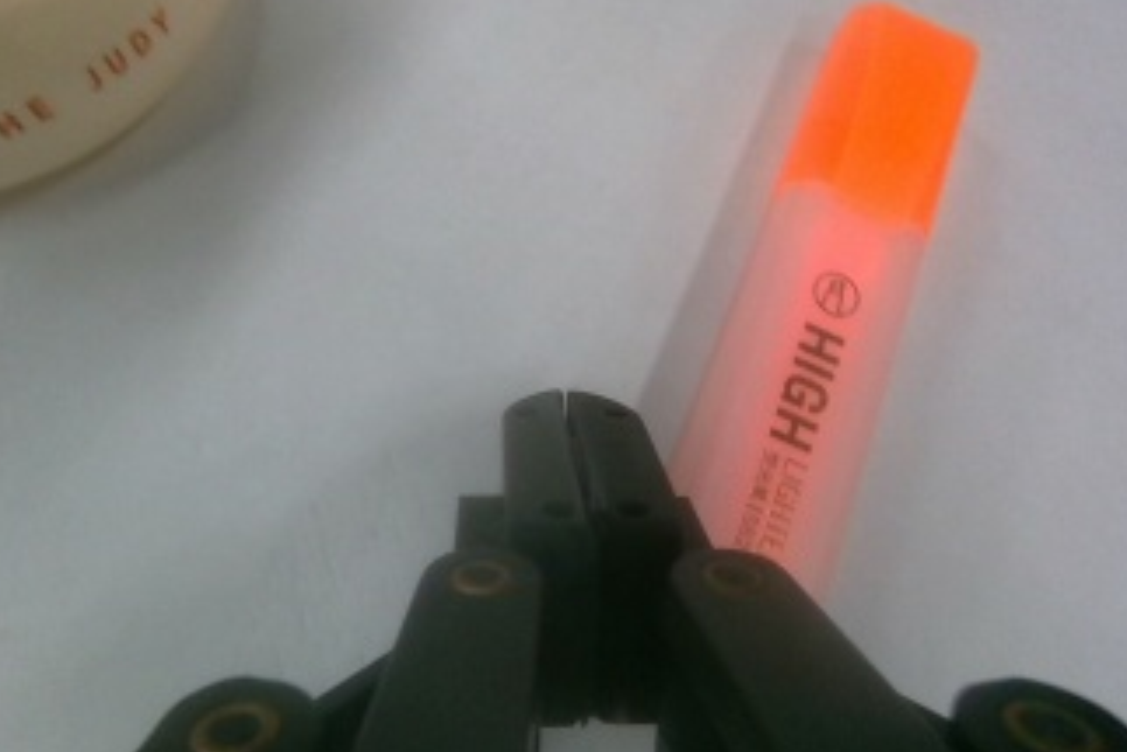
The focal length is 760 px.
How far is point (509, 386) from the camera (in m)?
0.117
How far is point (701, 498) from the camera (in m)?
0.095
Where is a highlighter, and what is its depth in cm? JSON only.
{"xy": [782, 421], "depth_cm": 10.9}
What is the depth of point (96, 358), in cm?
11.2
